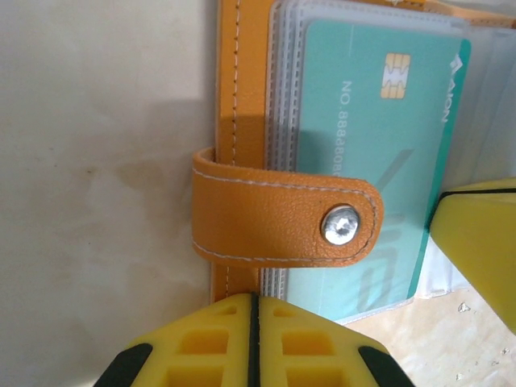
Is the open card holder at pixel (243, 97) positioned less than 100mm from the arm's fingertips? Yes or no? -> Yes.
